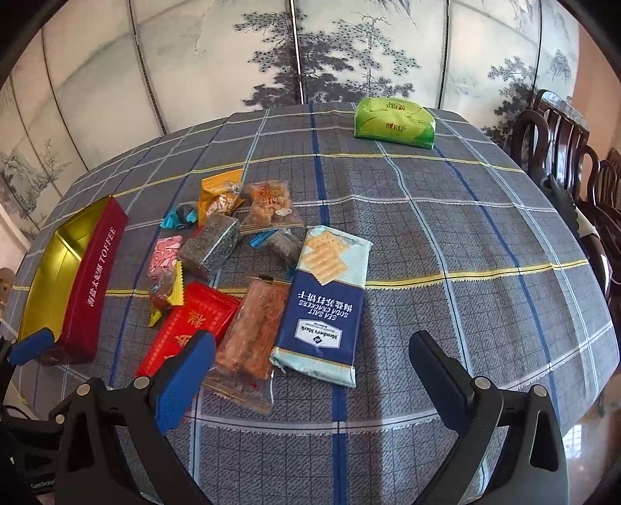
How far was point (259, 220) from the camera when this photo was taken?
0.218m

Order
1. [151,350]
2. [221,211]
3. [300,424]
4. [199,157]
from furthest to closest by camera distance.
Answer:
1. [199,157]
2. [221,211]
3. [151,350]
4. [300,424]

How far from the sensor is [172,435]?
0.411 ft

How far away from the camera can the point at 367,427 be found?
0.420ft

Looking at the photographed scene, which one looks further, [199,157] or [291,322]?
[199,157]

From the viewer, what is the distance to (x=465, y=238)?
0.217 metres

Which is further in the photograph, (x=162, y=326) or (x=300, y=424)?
(x=162, y=326)

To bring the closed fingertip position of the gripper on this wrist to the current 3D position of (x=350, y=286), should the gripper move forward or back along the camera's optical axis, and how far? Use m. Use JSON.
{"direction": "forward", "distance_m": 0.046}

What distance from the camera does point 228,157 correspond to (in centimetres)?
35.2

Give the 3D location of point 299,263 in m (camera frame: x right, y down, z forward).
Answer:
(-0.009, 0.000, 0.179)

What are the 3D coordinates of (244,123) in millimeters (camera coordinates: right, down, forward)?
(-148, -309, 450)

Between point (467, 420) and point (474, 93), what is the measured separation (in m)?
1.022

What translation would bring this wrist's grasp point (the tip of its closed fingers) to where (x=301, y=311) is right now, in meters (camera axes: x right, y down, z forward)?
(-0.007, -0.005, 0.028)

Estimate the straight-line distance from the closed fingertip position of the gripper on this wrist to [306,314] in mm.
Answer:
28

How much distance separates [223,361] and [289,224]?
131mm

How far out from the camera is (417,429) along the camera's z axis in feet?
0.402

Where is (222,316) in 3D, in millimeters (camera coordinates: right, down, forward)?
(-69, 41, 173)

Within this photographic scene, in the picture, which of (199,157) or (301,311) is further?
(199,157)

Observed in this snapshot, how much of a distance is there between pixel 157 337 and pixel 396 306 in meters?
0.199

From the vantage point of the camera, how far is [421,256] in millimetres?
206

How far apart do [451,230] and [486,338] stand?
120mm

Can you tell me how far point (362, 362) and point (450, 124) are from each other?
21.53 inches

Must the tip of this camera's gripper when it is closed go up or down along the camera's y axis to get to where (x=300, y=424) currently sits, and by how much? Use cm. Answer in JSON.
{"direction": "down", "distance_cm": 7.2}

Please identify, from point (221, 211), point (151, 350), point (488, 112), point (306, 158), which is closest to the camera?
point (151, 350)

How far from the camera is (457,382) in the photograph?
0.206 feet

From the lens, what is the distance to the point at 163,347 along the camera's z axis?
15.7 cm

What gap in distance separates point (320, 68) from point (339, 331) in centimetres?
70.9
